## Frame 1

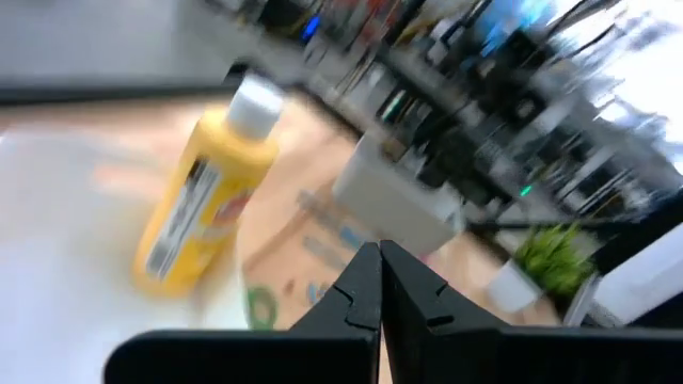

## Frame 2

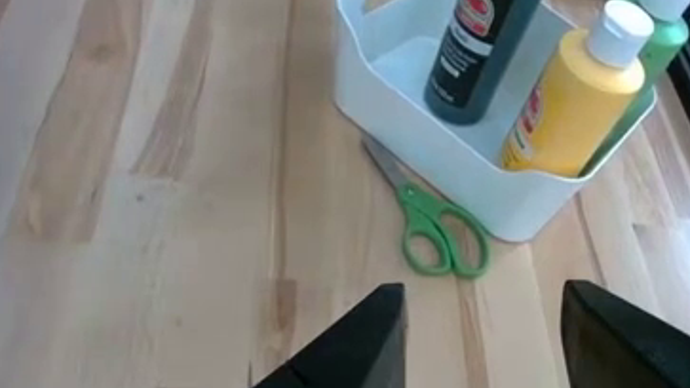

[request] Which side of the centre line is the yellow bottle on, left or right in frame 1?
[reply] left
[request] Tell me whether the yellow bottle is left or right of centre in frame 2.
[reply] right
